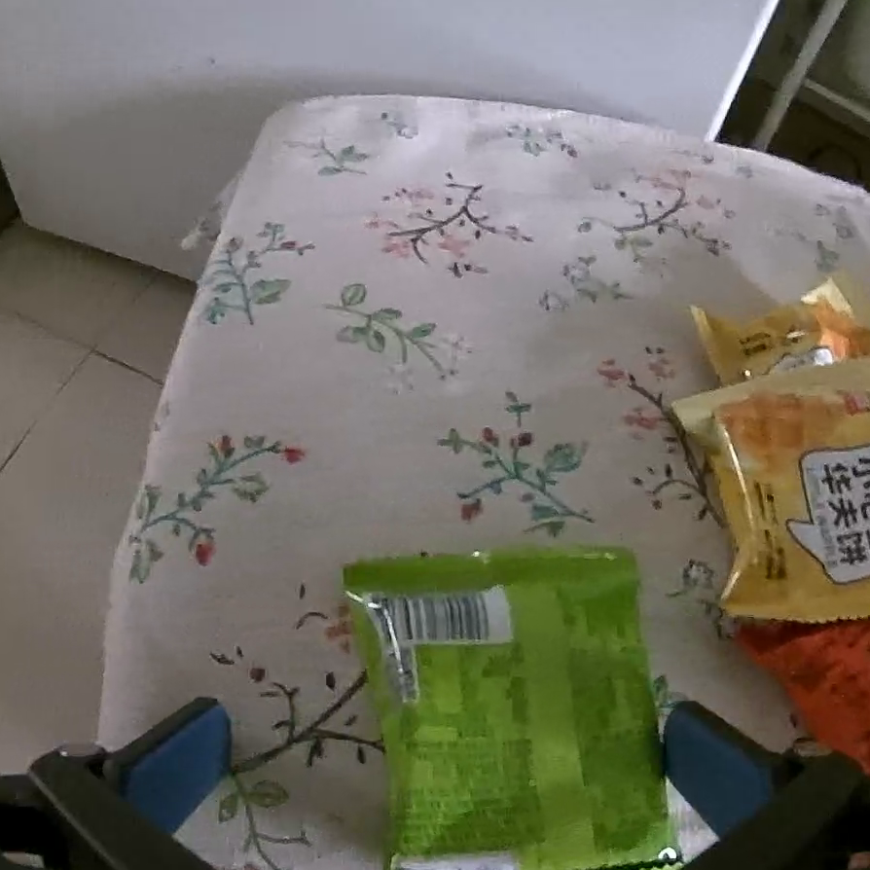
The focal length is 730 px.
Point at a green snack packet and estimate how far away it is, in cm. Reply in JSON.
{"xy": [523, 709], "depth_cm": 14.3}
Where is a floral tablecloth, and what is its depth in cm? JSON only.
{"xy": [382, 309], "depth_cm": 20.8}
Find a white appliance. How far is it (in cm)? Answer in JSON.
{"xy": [303, 29], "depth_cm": 28.8}
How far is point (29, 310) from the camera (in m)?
0.525
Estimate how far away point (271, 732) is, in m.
0.152
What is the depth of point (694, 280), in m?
0.234
